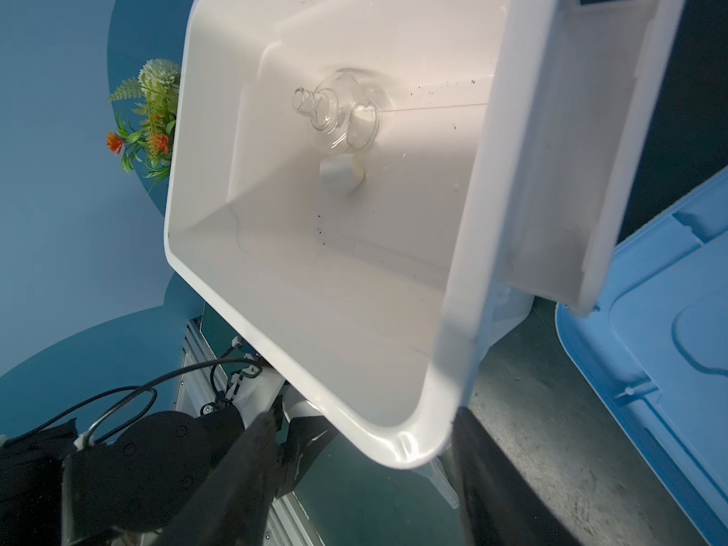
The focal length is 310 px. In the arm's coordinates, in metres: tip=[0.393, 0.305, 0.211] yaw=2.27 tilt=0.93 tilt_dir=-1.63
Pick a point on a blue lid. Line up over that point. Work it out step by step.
Blue lid: pixel (685, 348)
Spot straight below the gripper: (536, 341)
Error right in the picture ≈ 0.078 m
Error up in the picture ≈ 0.005 m, after correcting for the viewing angle (in raw pixels, the point is below the landing spot)
Picture right, in the arm's axes = (cos(yaw), sin(yaw)) = (cos(2.27), sin(2.27)) = (-0.644, 0.765)
Picture up, in the arm's axes = (-sin(yaw), cos(yaw)) = (-0.765, -0.644)
Move = error right · picture right + error up · picture up = 0.078 · (-0.644, 0.765) + 0.005 · (-0.765, -0.644) = (-0.054, 0.056) m
New position = tip + move = (0.393, 0.305) + (-0.054, 0.056) = (0.339, 0.361) m
Length of the move = √((-0.054)² + 0.056²) = 0.078 m
Lined up to begin with (within 0.02 m)? 0.078 ≥ 0.02, so no
